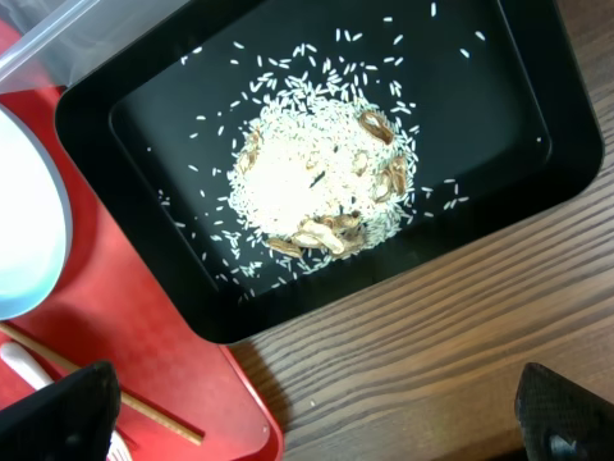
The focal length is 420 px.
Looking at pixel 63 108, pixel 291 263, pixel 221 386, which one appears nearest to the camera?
pixel 63 108

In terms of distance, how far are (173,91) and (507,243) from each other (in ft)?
0.794

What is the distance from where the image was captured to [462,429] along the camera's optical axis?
33.4 centimetres

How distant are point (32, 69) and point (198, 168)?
109 millimetres

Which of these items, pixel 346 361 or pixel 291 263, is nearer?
pixel 291 263

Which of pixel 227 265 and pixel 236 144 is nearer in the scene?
pixel 236 144

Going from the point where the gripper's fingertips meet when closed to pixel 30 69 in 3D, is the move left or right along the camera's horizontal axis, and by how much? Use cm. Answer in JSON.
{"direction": "left", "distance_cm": 12.9}

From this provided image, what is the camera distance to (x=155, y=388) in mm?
357

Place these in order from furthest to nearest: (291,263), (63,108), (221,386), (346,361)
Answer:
(221,386) > (346,361) > (291,263) > (63,108)

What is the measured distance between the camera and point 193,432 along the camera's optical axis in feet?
1.204

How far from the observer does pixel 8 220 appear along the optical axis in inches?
12.41

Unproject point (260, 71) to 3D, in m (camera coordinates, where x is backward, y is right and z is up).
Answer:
(-0.256, -0.029, 0.098)

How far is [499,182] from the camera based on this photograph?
0.260 metres

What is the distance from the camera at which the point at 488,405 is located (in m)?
0.323

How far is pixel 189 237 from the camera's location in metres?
0.303

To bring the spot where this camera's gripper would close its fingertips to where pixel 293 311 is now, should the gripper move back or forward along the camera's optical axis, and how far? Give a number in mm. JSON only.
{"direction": "forward", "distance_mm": 186}

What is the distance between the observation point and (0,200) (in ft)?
1.017

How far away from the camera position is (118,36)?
22.7 cm

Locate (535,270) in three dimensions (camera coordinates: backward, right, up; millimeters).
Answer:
(-280, 157, -28)

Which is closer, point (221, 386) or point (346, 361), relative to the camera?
point (346, 361)

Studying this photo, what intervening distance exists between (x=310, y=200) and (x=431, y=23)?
12.7cm

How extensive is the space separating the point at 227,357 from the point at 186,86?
201 millimetres

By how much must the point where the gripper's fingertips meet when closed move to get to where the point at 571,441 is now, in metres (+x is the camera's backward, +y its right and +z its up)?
(0.020, 0.047, -0.004)

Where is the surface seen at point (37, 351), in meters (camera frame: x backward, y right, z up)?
(-0.354, -0.228, -0.102)

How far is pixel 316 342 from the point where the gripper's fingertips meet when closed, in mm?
234

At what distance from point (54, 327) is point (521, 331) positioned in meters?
0.370

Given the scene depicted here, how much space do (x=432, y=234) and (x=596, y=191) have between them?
10.6cm
